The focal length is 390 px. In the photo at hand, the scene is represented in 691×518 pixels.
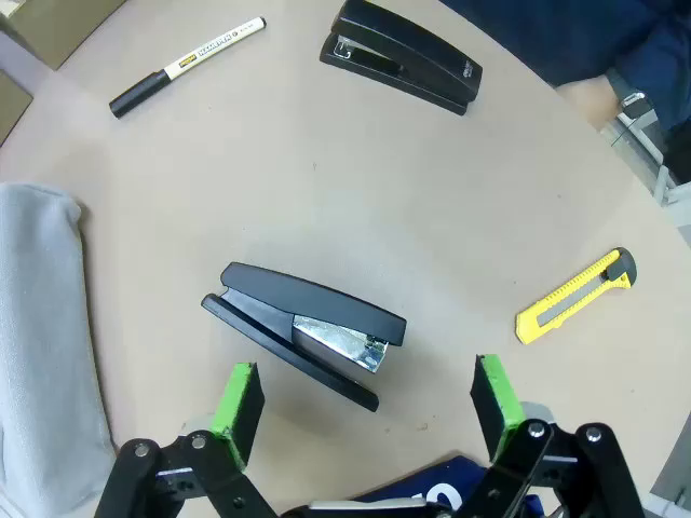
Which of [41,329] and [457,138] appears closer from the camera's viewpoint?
[41,329]

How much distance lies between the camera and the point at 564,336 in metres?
0.265

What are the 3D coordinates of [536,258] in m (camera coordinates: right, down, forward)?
(0.144, -0.006, 0.269)

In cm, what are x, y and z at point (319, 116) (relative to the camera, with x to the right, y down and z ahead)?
(-1.9, -10.7, 26.2)

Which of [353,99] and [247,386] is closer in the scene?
[247,386]

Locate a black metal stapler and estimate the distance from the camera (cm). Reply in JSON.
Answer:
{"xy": [301, 330], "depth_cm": 22.5}

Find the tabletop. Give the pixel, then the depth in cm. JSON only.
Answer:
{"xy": [324, 185], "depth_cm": 25.6}

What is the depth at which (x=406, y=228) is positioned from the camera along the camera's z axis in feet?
0.851

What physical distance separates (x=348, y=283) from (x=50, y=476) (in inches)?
8.69

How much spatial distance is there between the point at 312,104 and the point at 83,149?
0.586 ft

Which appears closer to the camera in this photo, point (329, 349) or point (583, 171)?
point (329, 349)

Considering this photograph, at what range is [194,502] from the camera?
0.219m

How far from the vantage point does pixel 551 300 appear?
0.260m

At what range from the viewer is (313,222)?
0.252m

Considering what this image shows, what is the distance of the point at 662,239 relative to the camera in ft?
0.954

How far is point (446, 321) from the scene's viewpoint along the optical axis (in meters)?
0.255

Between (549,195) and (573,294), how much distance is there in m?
0.080

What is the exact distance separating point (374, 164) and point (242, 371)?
0.577 feet

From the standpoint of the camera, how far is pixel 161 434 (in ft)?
0.734
